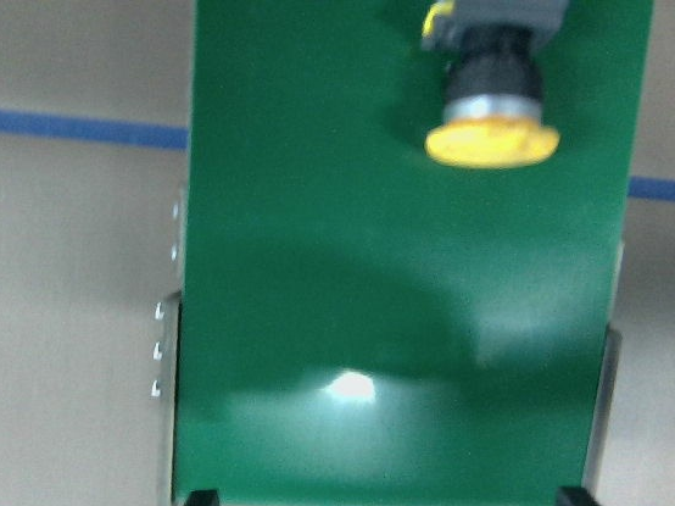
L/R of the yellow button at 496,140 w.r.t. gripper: right
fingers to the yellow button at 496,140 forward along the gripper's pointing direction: 1.0 inches
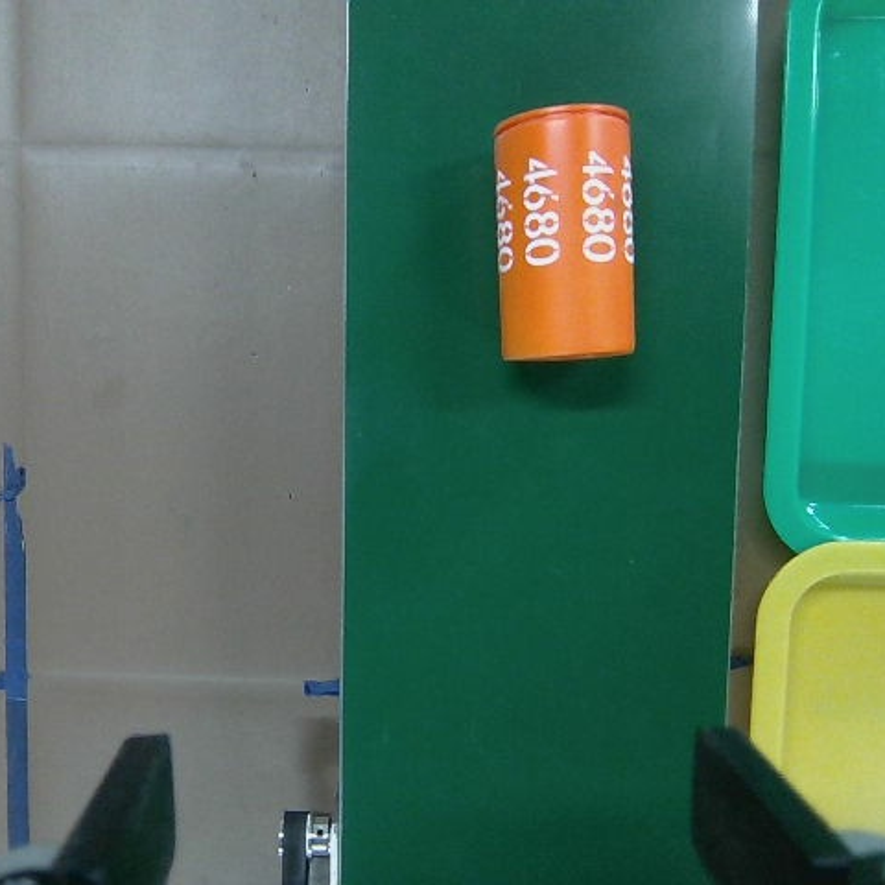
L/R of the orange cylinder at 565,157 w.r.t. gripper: right
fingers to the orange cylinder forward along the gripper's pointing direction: 5.5 inches
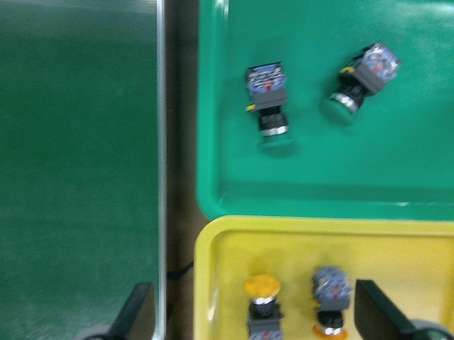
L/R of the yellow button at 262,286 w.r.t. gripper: right
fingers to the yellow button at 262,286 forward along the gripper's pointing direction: 7.1 inches
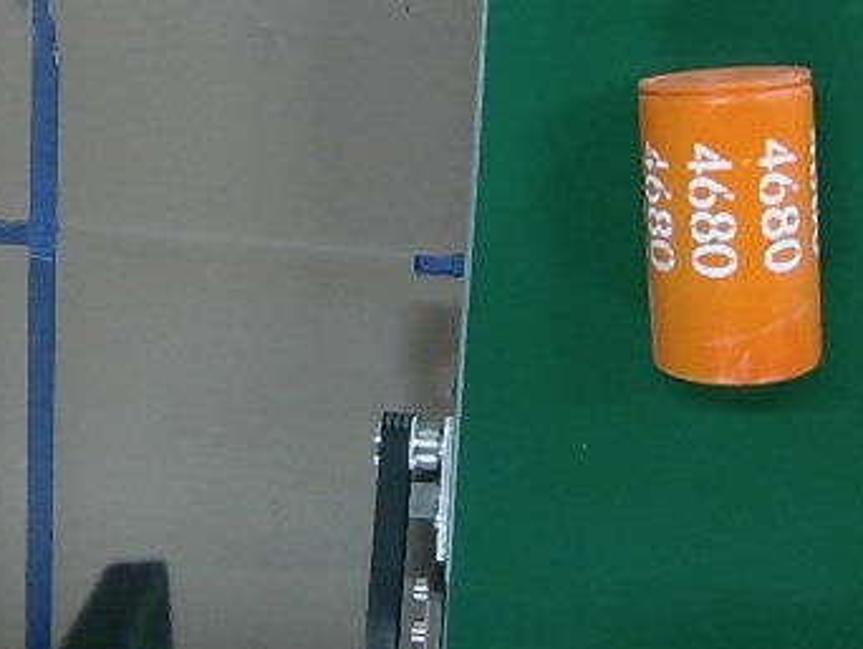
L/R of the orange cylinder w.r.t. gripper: right
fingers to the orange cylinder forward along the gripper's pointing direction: 6.1 inches
